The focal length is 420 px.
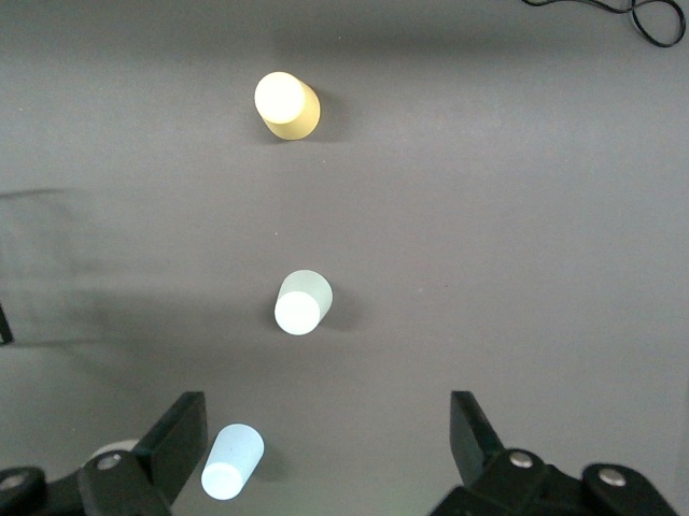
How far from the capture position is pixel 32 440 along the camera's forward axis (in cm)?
65.7

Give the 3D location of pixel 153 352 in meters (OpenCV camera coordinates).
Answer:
(-0.291, 0.139, 0.623)

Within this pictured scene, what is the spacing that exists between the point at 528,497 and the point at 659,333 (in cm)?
64.4

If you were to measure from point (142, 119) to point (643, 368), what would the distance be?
789mm

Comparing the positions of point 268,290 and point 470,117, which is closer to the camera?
point 470,117

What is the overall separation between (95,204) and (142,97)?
0.543 ft

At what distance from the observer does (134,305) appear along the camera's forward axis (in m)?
0.61

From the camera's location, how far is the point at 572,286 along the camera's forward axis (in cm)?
58.1

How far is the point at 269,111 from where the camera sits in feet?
1.54

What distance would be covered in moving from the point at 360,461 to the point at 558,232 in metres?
0.45

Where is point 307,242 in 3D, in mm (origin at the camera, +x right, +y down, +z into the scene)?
(-56, -24, 584)

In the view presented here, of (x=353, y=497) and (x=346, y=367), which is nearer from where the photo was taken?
(x=346, y=367)

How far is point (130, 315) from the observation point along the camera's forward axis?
61.4 centimetres

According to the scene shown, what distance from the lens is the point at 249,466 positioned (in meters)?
0.59

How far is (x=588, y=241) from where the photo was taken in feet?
1.86

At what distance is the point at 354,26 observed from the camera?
53.1 cm

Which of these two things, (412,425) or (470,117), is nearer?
(470,117)

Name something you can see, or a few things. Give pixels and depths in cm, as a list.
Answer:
- blue cup (231, 461): 56.7 cm
- mint cup (301, 302): 50.1 cm
